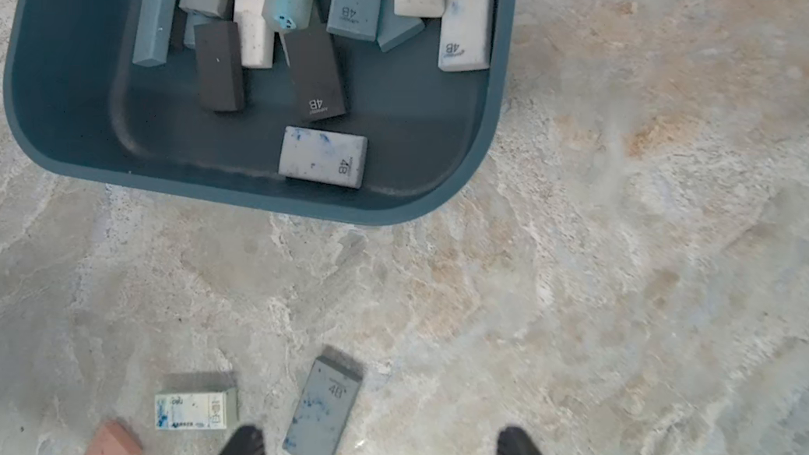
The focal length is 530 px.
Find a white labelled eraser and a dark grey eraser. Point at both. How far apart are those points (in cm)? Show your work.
White labelled eraser: pixel (321, 156), depth ≈ 27.1 cm
Dark grey eraser: pixel (217, 39), depth ≈ 28.0 cm
Offset across the image ≈ 8.1 cm
Depth offset = 28.0 - 27.1 = 0.9 cm
Distance = √(offset across the image² + depth offset²) = √(8.1² + 0.9²) = 8.1 cm
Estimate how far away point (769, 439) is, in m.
0.218
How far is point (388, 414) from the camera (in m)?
0.258
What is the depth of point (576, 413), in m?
0.237
